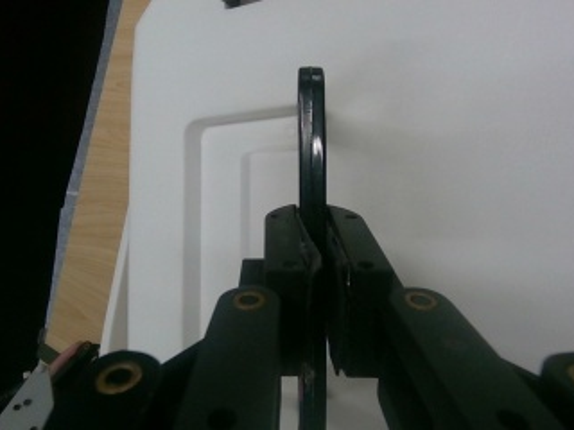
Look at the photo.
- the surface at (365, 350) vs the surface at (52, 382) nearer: surface at (365, 350)
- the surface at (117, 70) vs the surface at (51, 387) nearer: surface at (51, 387)
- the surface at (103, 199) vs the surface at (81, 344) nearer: surface at (81, 344)
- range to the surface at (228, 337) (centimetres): 6
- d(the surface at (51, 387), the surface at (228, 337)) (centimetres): 36
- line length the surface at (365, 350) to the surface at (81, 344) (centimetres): 39
